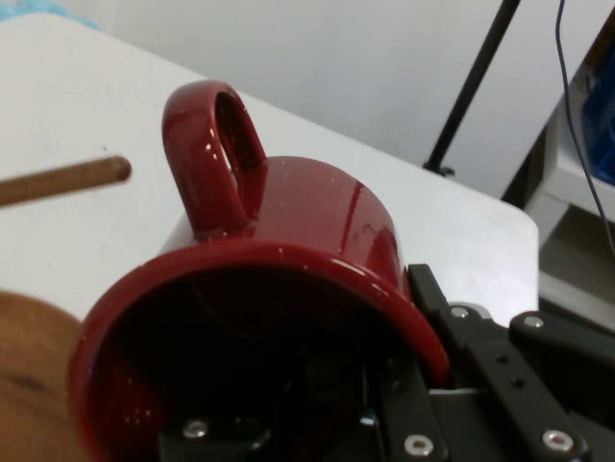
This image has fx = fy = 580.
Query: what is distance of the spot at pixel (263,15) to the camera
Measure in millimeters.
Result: 955
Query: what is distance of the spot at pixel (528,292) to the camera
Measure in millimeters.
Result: 493
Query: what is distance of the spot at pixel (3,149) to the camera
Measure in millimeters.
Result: 445
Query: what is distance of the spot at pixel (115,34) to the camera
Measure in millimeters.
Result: 1054
